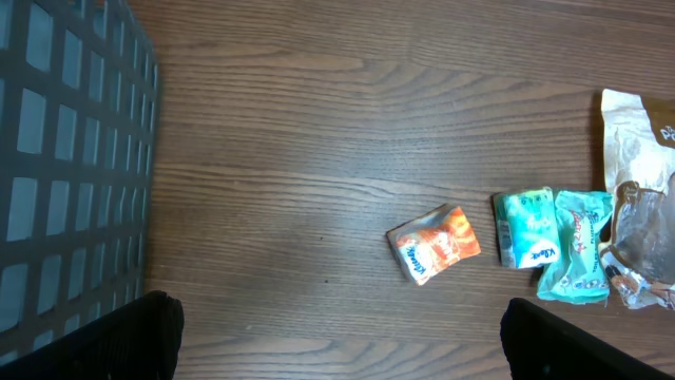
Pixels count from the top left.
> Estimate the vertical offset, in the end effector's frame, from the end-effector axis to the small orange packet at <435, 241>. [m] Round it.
0.11 meters down
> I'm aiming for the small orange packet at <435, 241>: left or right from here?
Right
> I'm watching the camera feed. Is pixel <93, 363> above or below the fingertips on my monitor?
Below
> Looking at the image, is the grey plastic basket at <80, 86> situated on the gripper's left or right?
Left
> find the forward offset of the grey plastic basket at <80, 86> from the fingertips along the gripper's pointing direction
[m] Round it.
0.11 meters
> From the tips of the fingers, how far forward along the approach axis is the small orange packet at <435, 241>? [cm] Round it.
19 centimeters
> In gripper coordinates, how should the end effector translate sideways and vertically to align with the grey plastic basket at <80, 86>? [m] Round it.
0.13 meters left, then 0.04 meters up
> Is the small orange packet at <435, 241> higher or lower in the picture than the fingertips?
Higher
